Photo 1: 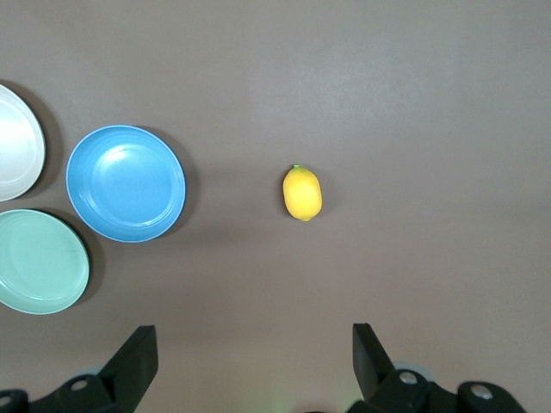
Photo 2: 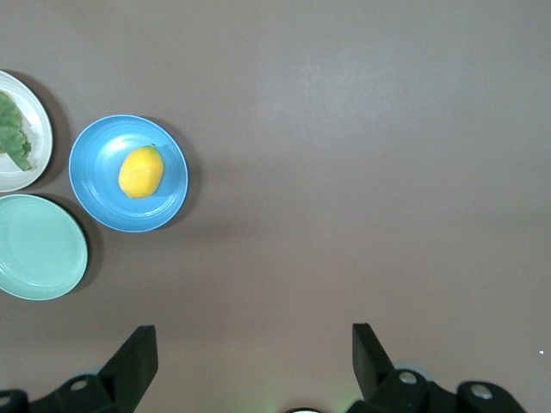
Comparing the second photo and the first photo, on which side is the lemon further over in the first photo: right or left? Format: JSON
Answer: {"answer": "right"}
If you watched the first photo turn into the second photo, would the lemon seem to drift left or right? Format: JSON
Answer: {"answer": "left"}
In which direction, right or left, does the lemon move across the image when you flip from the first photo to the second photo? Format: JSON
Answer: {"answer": "left"}
